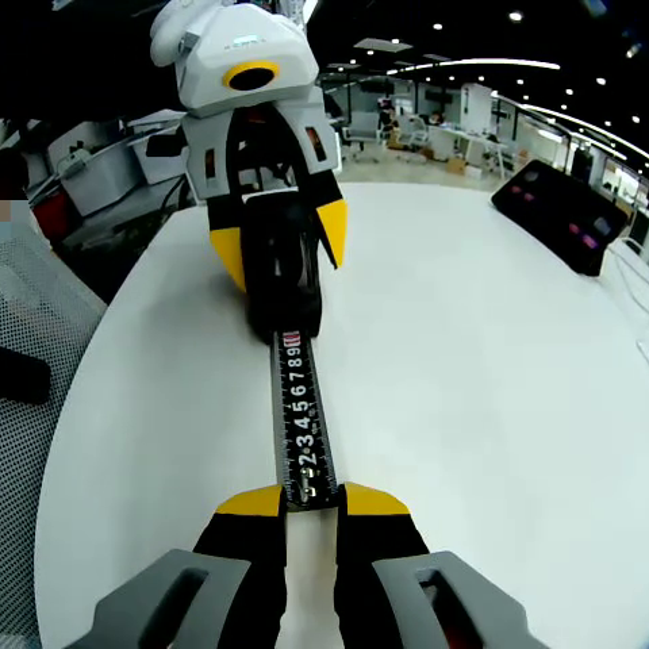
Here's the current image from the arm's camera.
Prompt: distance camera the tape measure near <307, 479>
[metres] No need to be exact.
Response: Somewhere near 0.12 metres.

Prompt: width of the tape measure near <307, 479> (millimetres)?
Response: Approximately 26 millimetres.

